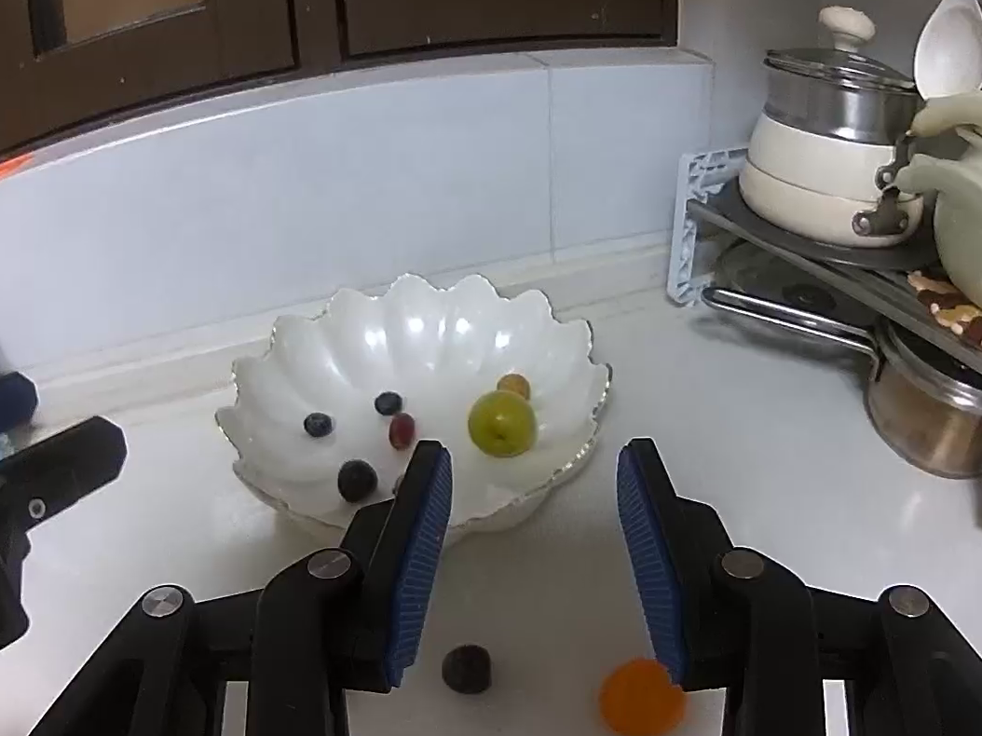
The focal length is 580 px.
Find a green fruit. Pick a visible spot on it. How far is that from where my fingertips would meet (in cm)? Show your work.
Where the fingertips would meet: pixel (539, 457), depth ≈ 12.9 cm
Green fruit: pixel (502, 418), depth ≈ 38.9 cm
Forward = object depth - fingertip depth = 38.9 - 12.9 = 26.0 cm
Right of the fingertips ≈ -2.3 cm
Down from the fingertips ≈ 4.6 cm
Total distance = √(forward² + right² + down²) = √(26.0² + (-2.3)² + 4.6²) = 26.5 cm
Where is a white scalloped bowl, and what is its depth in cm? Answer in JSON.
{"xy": [424, 343], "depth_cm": 50.4}
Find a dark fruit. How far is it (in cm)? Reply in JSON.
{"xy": [466, 667], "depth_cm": 25.4}
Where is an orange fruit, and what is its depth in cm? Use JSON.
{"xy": [642, 704], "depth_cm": 22.3}
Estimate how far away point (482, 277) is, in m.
0.56
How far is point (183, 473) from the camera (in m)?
0.39
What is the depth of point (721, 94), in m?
0.56
